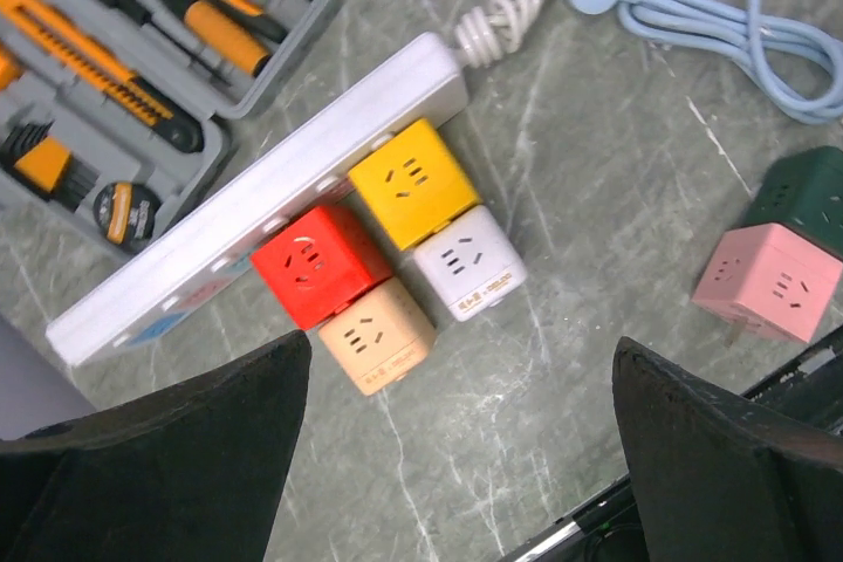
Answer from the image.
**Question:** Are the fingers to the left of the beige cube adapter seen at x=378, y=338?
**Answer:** No.

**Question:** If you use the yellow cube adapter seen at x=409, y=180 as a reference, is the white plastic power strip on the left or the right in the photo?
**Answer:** Left.

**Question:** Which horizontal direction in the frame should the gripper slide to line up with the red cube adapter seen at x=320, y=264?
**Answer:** Left.

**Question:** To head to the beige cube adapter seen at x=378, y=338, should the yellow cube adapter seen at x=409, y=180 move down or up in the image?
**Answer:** Down.

